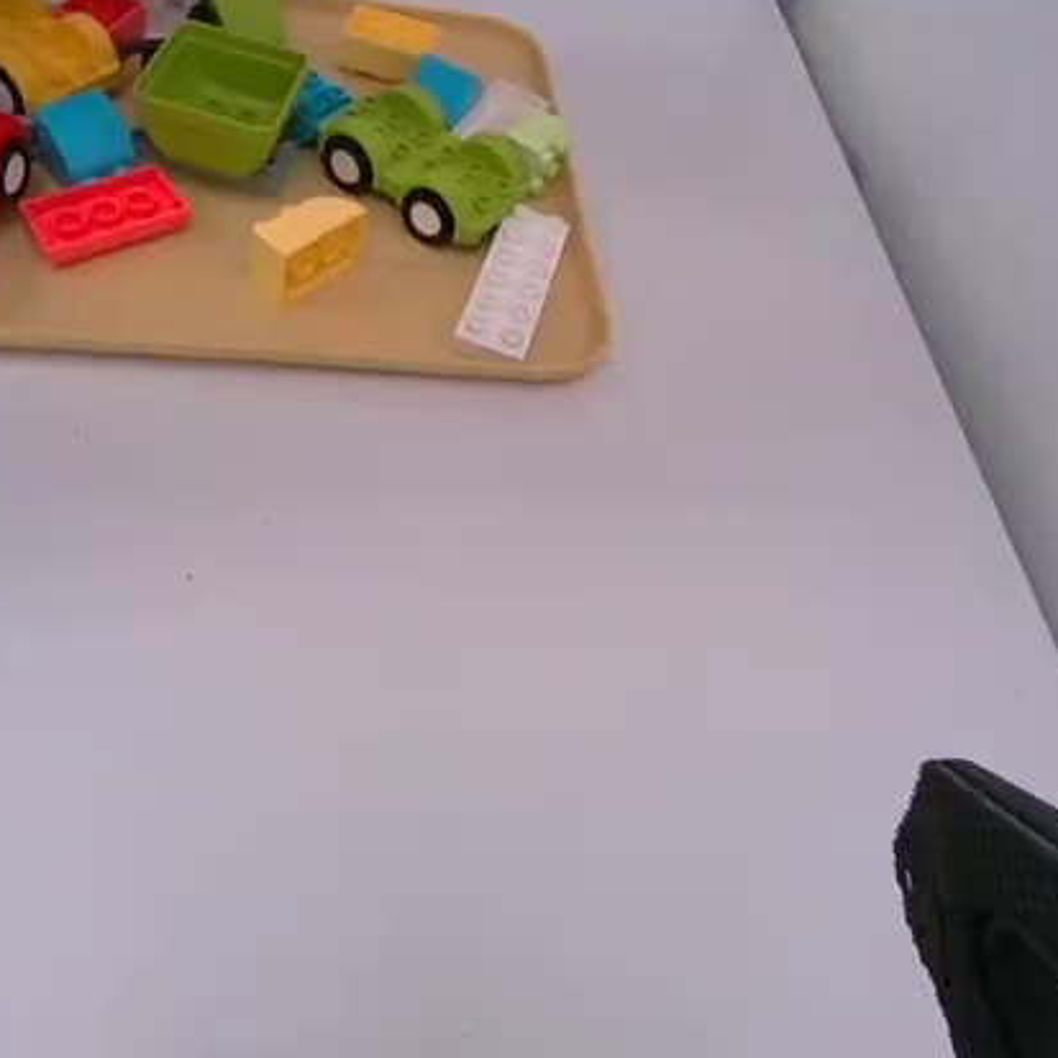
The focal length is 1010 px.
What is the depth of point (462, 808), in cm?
32.5
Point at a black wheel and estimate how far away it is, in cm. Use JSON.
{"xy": [349, 167], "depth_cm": 47.4}
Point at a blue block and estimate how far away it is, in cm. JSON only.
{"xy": [457, 85], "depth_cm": 51.1}
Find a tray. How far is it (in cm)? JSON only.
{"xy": [160, 301], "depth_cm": 42.2}
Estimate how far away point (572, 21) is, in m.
0.62
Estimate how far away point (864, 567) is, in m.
0.41
